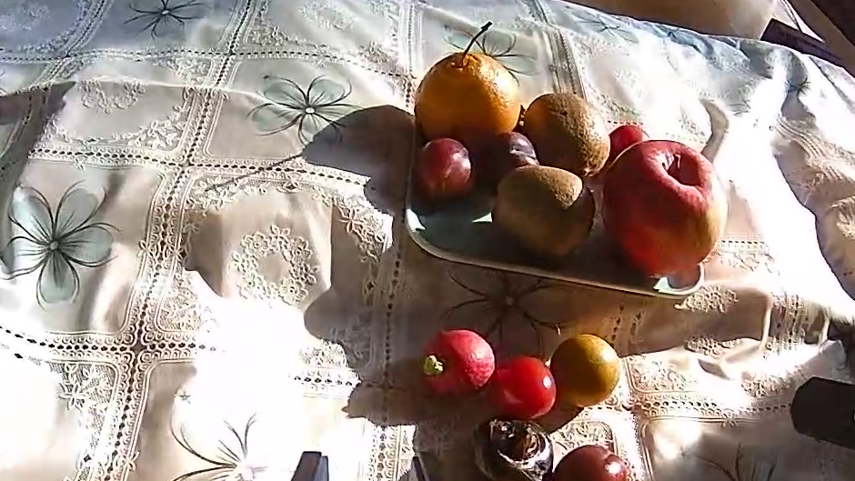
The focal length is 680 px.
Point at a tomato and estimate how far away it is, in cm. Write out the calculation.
Position in the image: (521, 387)
Edge pixels: (492, 393), (556, 384)
Span in the image = √((556 − 492)² + (393 − 384)²) = 65 px
Real span ≈ 3.3 cm
Depth = focal length × real span / span in the image = 680 × 3.3 / 65 = 34.5 cm
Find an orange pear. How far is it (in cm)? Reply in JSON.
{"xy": [467, 96], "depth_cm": 39.5}
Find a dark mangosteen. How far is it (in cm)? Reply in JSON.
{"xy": [512, 448], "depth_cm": 30.9}
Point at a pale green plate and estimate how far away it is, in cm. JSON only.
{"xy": [571, 269], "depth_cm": 37.9}
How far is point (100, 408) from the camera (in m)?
0.315
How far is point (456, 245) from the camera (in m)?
0.379
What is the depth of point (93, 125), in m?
0.402
